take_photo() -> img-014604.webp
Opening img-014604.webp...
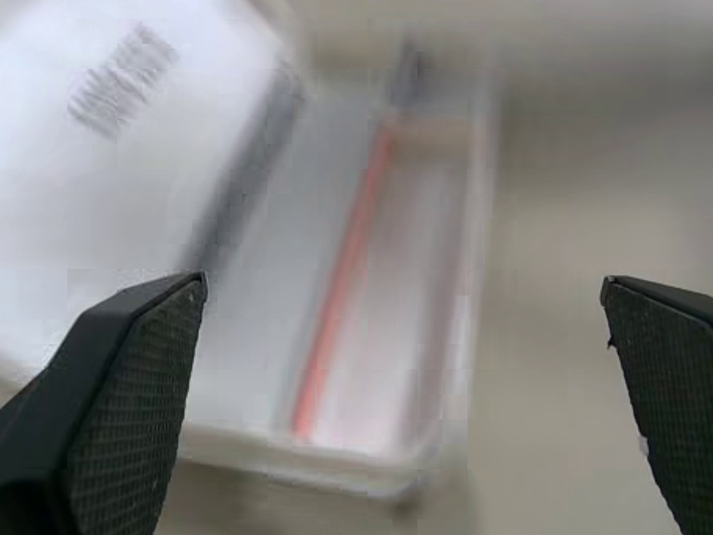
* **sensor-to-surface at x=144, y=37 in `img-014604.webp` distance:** 19 cm
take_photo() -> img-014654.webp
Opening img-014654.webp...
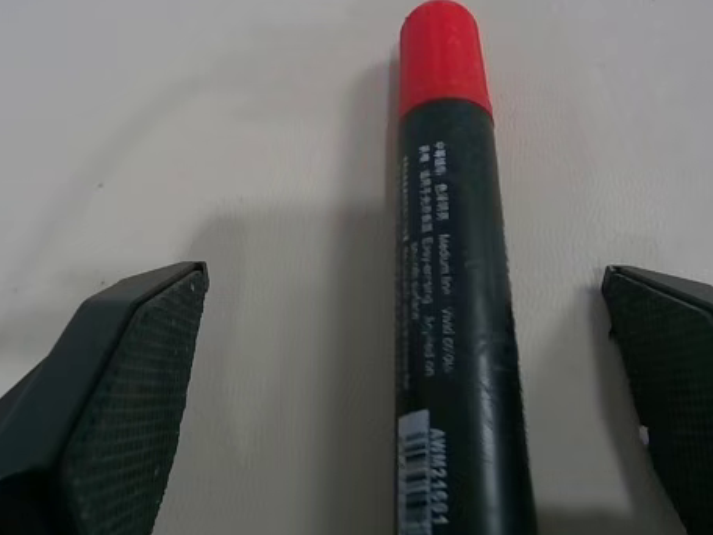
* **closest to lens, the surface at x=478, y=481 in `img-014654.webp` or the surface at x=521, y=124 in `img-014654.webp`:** The surface at x=478, y=481 in `img-014654.webp`
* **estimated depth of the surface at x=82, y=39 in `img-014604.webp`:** 17 cm
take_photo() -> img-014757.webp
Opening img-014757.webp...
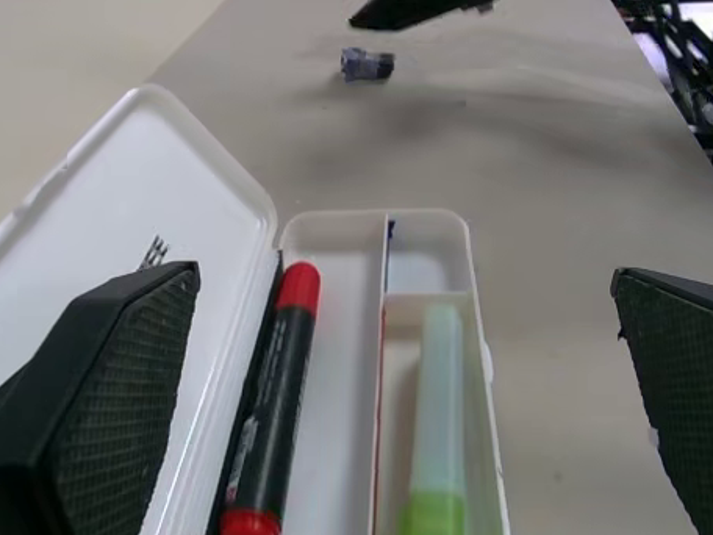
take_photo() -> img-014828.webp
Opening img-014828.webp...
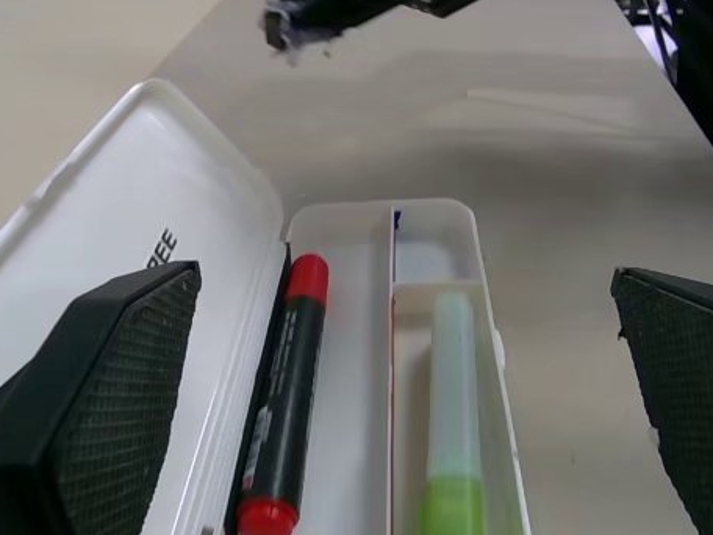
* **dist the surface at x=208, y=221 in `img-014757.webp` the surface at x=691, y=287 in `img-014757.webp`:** 18 cm
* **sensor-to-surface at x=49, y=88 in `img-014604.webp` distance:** 16 cm
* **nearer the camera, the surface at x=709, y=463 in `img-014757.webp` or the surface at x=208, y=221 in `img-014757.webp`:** The surface at x=709, y=463 in `img-014757.webp`
